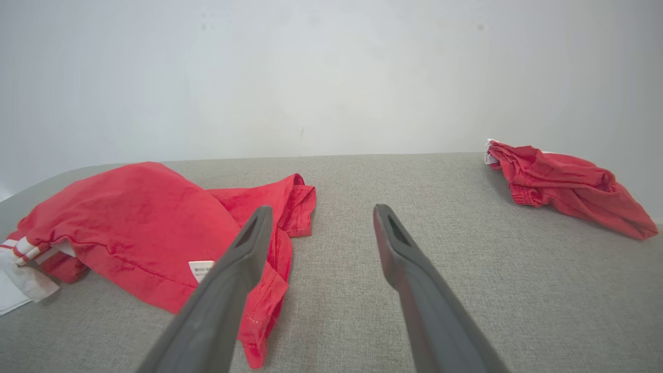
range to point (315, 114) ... 0.600 m
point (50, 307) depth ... 0.222 m
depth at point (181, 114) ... 0.636 m
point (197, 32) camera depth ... 0.538 m
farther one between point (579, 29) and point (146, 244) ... point (579, 29)
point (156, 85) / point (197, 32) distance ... 0.172 m
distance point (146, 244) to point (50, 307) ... 0.103 m
